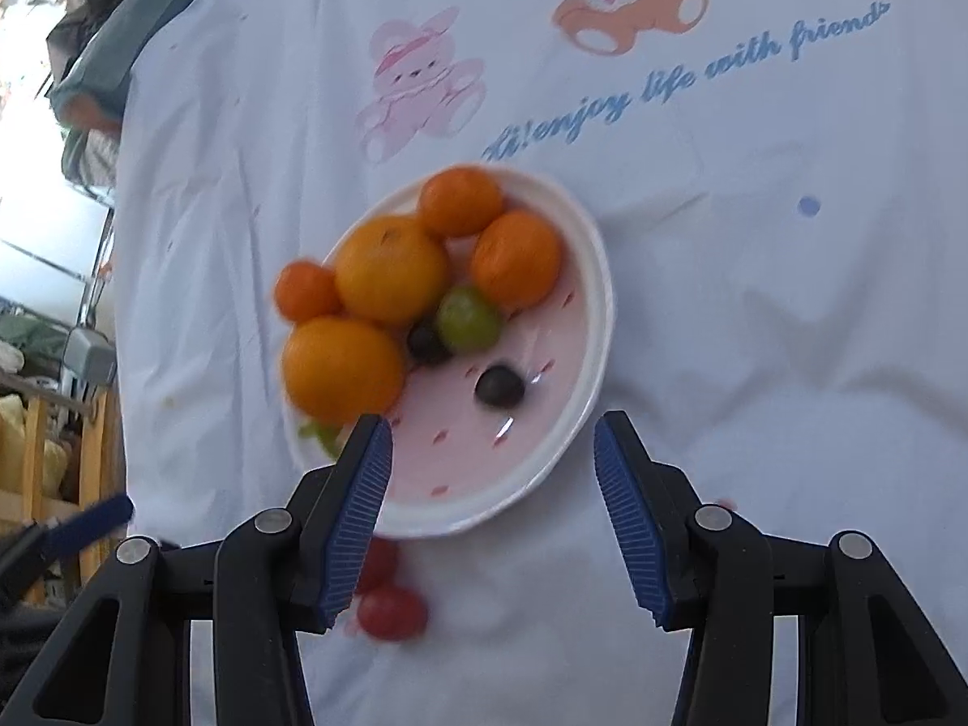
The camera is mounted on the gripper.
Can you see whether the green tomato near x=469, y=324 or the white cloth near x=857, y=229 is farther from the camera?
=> green tomato
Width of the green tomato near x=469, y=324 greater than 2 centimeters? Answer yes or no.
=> Yes
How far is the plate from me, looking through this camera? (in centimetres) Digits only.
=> 22.9
